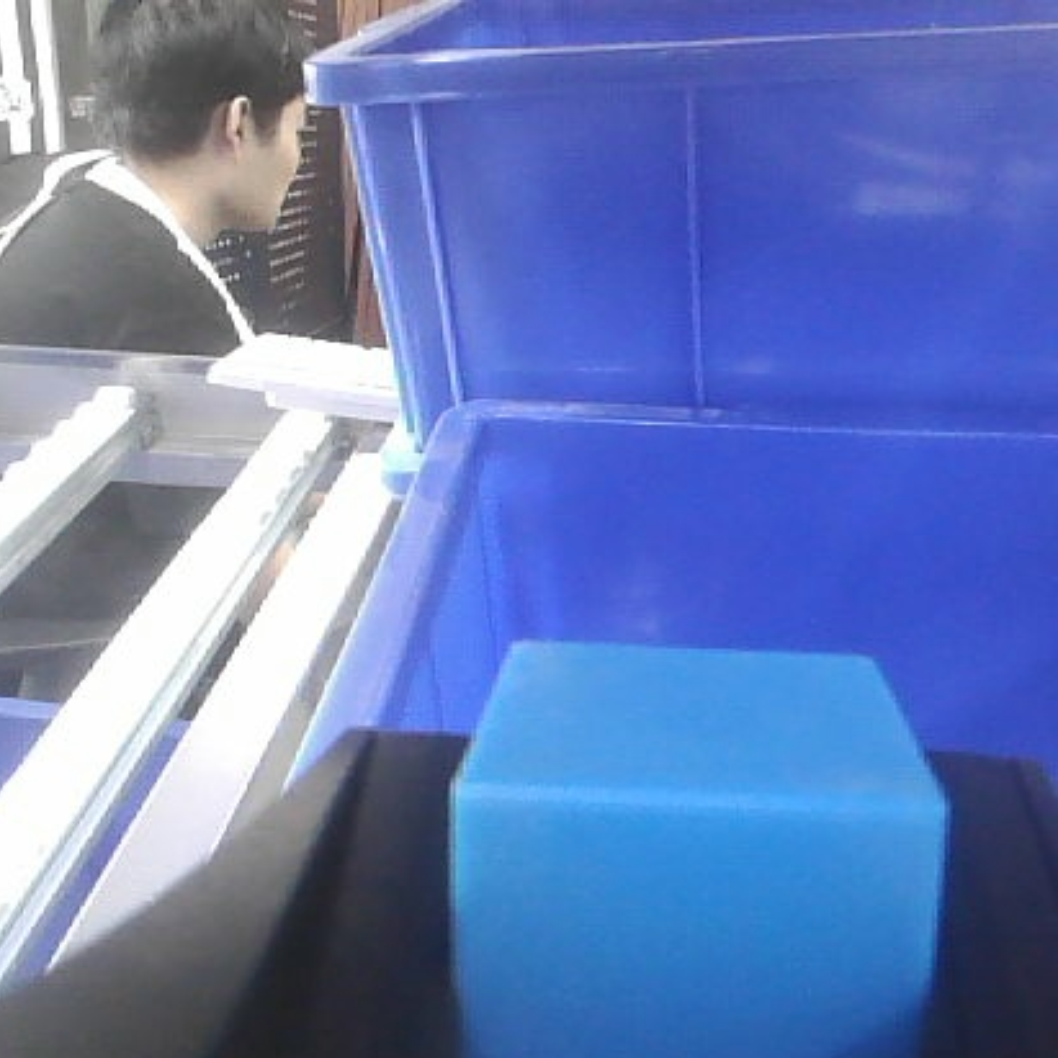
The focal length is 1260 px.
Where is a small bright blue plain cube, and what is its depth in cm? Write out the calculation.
Location: (701, 835)
Edge pixels: (456, 930), (935, 930)
Size in the image = 935 - 456 = 479 px
Real size ~ 3.4 cm
Distance = focal length * real size / size in the image = 1260 * 3.4 / 479 = 8.9 cm
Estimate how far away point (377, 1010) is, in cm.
8.4
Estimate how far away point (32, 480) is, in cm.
86.2
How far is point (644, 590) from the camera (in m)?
0.532
